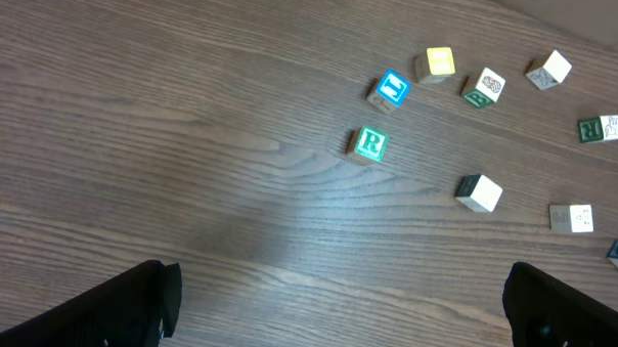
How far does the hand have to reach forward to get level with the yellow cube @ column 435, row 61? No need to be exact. 30 centimetres
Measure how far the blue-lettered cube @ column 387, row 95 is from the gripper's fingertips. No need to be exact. 28 centimetres
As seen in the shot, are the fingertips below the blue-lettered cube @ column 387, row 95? yes
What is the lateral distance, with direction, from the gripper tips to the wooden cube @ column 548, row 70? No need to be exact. 26 centimetres right
